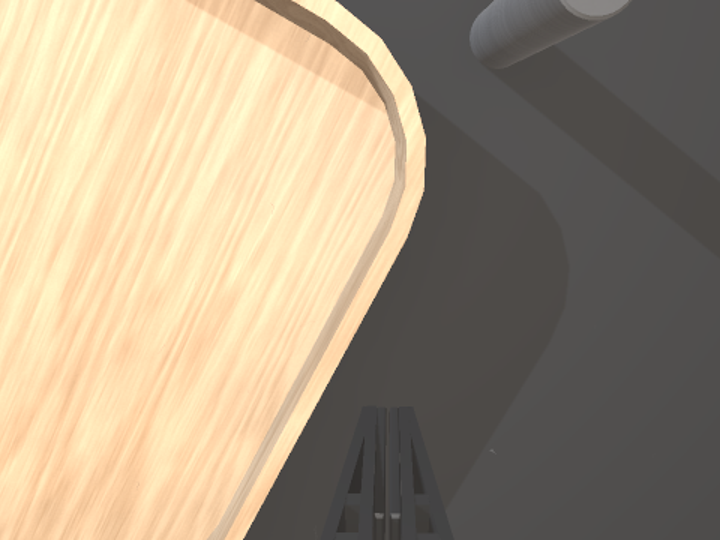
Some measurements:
The estimated depth of the tray at (137, 254) from the camera is 20.3 cm.
The range from the camera to pixel (656, 161) is 20.4 cm.
How much farther pixel (108, 398) is than the cylinder at (533, 26) from the camera: 8.0 cm.
